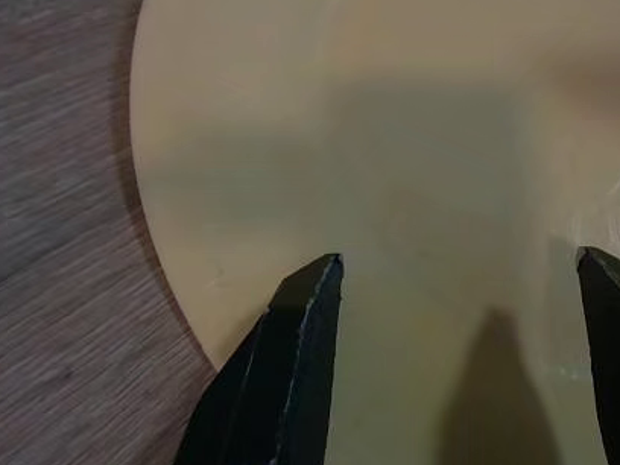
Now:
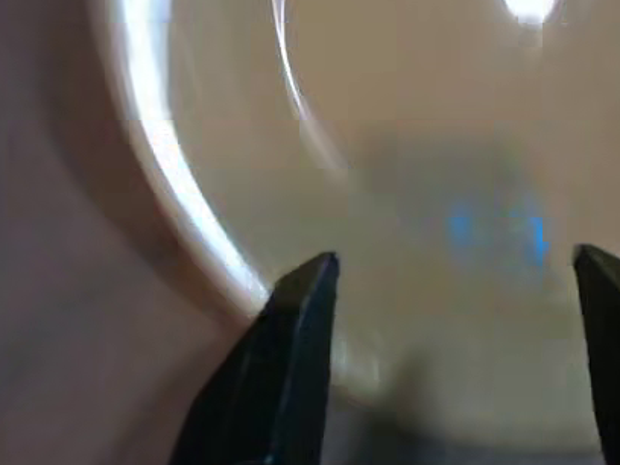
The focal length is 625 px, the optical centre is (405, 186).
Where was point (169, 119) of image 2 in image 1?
moved
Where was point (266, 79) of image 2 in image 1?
moved
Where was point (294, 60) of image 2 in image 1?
moved
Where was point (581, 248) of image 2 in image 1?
on the gripper
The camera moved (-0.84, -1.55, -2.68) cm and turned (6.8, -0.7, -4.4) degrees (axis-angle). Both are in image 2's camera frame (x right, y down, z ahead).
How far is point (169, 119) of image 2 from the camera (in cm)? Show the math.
Match in image 1: it moved, so can't triangulate
Estimated depth ~ 12.9 cm
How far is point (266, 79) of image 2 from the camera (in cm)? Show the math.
Match in image 1: it moved, so can't triangulate
Estimated depth ~ 13.5 cm
